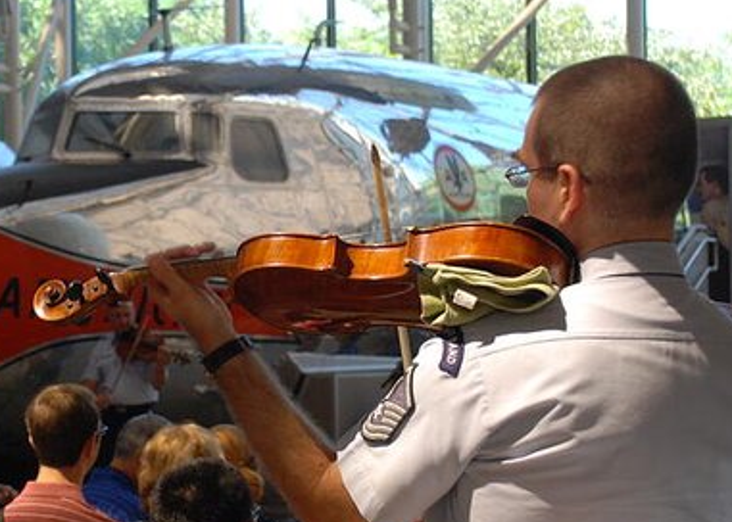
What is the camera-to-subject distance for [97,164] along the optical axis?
9.73 metres

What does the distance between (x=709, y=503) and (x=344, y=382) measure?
6.87 m

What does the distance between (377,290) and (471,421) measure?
91 centimetres

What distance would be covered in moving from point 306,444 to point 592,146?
560 millimetres

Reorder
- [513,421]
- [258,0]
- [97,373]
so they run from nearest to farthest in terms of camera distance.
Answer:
[513,421]
[97,373]
[258,0]

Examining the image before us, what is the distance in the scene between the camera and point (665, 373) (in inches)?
86.2

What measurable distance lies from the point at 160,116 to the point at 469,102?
2.44 meters

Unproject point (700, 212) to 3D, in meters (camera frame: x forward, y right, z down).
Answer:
(13.78, 2.76, -0.40)

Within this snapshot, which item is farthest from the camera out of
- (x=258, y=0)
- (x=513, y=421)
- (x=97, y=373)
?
(x=258, y=0)

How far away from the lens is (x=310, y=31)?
22.2 meters

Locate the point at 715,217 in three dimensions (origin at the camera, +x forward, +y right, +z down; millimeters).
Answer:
(13383, 2800, -345)

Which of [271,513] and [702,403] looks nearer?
[702,403]

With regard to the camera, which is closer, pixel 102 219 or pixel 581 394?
pixel 581 394

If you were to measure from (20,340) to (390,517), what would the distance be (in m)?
7.26

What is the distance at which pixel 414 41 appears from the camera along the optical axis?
15.7 metres

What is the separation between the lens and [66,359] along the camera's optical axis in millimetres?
9234

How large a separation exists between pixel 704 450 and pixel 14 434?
780cm

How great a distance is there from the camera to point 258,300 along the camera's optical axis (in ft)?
10.1

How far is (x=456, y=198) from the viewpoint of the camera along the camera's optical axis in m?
10.4

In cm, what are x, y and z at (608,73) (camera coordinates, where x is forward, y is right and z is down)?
(223, 32, -25)

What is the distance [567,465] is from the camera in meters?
2.13

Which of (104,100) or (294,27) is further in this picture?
(294,27)

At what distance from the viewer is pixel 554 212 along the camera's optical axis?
227cm
